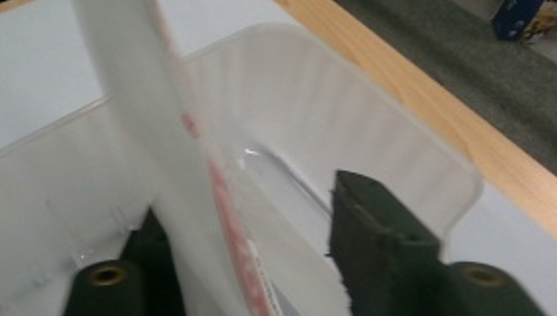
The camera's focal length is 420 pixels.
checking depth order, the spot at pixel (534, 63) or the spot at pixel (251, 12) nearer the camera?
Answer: spot at pixel (251, 12)
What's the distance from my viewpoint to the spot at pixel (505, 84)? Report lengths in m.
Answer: 1.30
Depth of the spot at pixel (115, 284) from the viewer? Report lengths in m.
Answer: 0.06
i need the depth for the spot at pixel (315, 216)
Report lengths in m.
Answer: 0.26
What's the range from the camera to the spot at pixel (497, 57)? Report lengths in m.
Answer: 1.36
